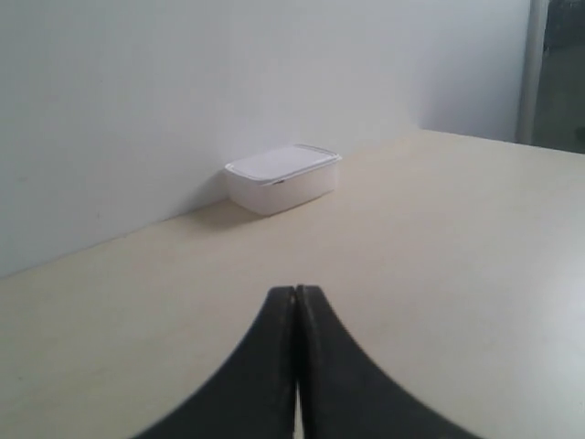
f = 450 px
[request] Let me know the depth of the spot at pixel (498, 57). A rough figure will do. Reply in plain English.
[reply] That's 127 centimeters.
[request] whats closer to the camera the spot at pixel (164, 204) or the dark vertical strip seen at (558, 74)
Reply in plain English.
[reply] The spot at pixel (164, 204) is nearer the lens.
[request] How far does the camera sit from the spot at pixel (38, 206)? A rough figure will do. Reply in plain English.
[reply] 62 centimeters from the camera.
